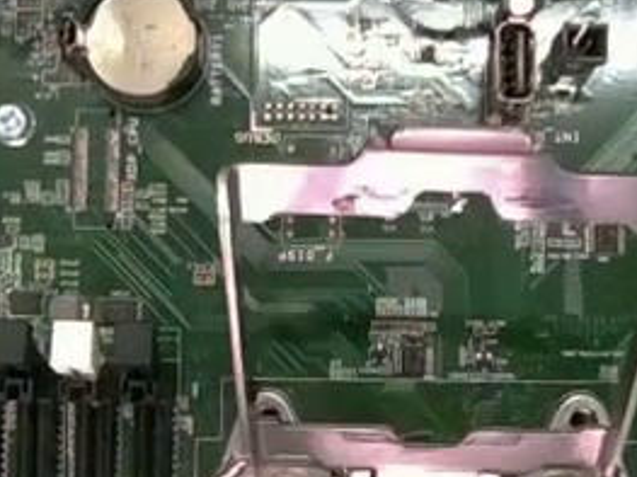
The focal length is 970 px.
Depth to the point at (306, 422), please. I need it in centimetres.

I'd say 16.9 cm.

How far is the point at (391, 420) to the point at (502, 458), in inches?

Roughly 0.8 in.

